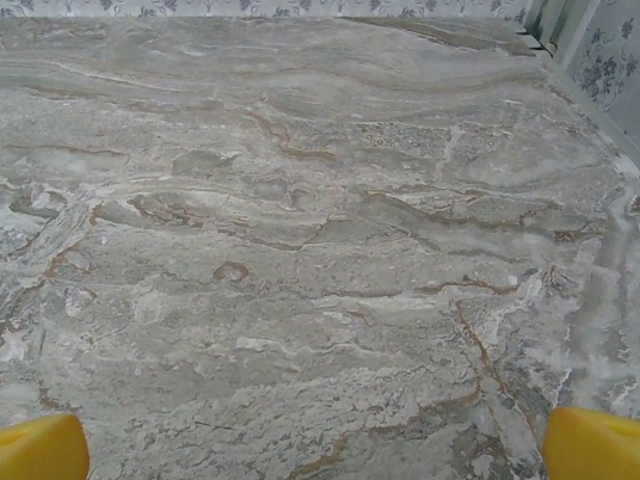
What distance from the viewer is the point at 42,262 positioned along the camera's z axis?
198 mm

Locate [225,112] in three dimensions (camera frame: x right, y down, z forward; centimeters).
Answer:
(-5.7, -7.7, 28.4)

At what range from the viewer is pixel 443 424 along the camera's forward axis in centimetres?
16.1

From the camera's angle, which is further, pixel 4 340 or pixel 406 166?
pixel 406 166

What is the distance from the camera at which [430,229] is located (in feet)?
0.743

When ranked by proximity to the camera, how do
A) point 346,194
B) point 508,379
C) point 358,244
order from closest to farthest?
point 508,379 < point 358,244 < point 346,194

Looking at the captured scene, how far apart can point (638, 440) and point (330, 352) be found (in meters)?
0.114

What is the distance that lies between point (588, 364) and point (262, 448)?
129mm

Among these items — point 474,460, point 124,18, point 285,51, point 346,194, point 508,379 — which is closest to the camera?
point 474,460

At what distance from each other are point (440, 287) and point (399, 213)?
1.85 inches

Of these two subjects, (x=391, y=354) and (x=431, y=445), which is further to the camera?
(x=391, y=354)

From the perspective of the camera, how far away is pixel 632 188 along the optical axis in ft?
0.850

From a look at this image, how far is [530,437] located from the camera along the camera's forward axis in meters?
0.160

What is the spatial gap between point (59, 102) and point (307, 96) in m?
0.152

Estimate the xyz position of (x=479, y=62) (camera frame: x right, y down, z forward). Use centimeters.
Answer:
(11.7, -13.0, 34.9)

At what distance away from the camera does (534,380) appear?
175mm

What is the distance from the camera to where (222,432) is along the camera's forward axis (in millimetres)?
154

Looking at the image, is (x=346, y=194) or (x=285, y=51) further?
(x=285, y=51)

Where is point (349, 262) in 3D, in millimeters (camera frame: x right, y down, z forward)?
(13, 10, 209)

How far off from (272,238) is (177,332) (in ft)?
0.204

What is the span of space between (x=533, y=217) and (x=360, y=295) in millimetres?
105

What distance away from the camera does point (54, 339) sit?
17.3 cm

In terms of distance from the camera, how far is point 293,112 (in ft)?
0.946
